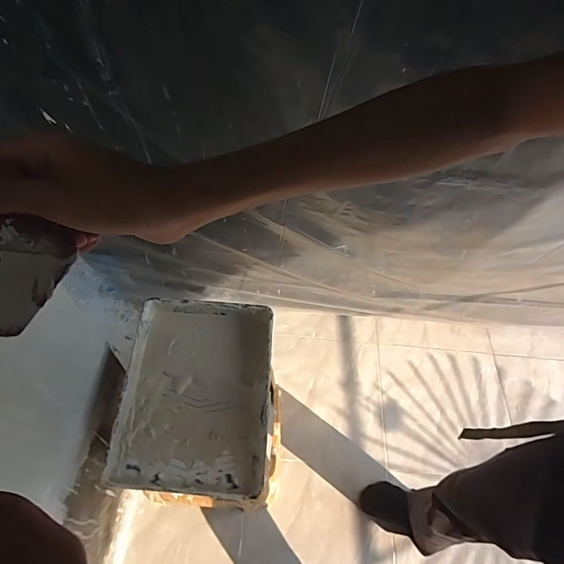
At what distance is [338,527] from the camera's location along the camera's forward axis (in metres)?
1.041

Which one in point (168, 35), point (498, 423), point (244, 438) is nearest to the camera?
point (168, 35)

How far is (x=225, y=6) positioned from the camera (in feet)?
1.332

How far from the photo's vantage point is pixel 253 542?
100.7 centimetres

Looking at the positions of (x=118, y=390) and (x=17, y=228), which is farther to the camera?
(x=118, y=390)

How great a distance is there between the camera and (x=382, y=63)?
48.9cm

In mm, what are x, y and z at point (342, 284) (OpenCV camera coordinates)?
(169, 5, 1089)

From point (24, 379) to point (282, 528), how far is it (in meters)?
0.798

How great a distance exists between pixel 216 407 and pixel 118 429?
179 mm

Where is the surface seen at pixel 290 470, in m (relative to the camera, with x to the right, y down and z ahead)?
(0.022, 0.531, 1.111)

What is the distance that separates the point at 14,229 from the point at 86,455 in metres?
0.664

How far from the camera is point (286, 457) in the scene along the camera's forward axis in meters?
1.129

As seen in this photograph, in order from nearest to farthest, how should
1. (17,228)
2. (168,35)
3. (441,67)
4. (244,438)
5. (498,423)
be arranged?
(17,228), (168,35), (441,67), (244,438), (498,423)

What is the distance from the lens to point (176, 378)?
0.776m

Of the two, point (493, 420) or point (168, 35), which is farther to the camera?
point (493, 420)

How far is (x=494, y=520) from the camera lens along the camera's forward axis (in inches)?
23.77

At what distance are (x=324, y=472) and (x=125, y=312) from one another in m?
0.844

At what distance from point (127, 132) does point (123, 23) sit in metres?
0.186

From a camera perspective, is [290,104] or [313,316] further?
[313,316]

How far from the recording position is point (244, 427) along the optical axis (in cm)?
73.8

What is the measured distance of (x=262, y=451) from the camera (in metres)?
0.703

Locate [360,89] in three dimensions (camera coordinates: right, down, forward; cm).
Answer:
(10.5, -25.7, 51.6)

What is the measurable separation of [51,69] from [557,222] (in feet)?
2.776
